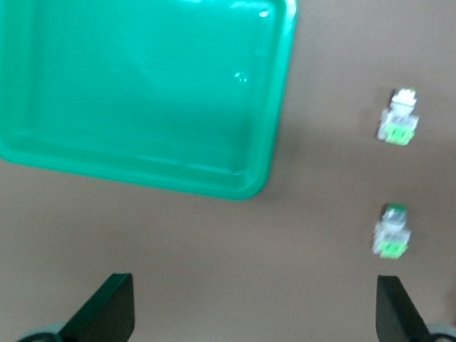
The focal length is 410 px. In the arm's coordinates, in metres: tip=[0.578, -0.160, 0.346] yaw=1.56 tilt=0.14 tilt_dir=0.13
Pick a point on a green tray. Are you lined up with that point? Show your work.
Green tray: at (137, 62)
Going straight down, the gripper lands at: (267, 118)
Error right in the picture ≈ -0.153 m
Error up in the picture ≈ 0.066 m
Picture right, in the arm's axes = (cos(yaw), sin(yaw)) = (cos(1.56), sin(1.56)) = (0.011, 1.000)
Picture up, in the arm's axes = (-sin(yaw), cos(yaw)) = (-1.000, 0.011)
Move = error right × picture right + error up × picture up = -0.153 × (0.011, 1.000) + 0.066 × (-1.000, 0.011) = (-0.068, -0.152) m
Goal = tip + move = (0.578, -0.160) + (-0.068, -0.152) = (0.510, -0.312) m
Distance to move = √((-0.068)² + (-0.152)²) = 0.167 m
Lined up (within 0.02 m)? 0.167 ≥ 0.02, so no
